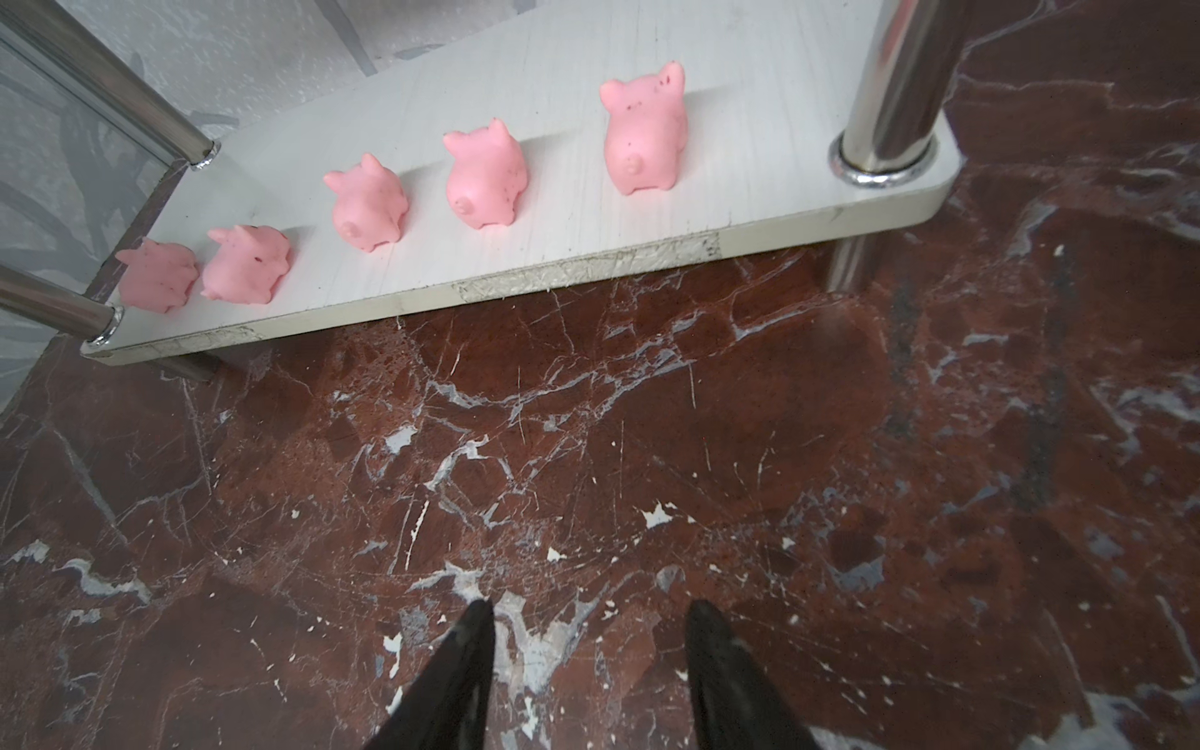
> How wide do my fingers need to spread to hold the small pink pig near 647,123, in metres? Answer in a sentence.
Width-wise, the small pink pig near 647,123 comes in at 0.03 metres.
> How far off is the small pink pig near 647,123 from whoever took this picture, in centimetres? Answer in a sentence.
The small pink pig near 647,123 lies at roughly 15 centimetres from the camera.
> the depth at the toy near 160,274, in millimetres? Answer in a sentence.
The toy near 160,274 appears at a camera distance of 257 millimetres.
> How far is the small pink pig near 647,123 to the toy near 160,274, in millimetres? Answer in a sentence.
The small pink pig near 647,123 and the toy near 160,274 sit about 300 millimetres from each other.
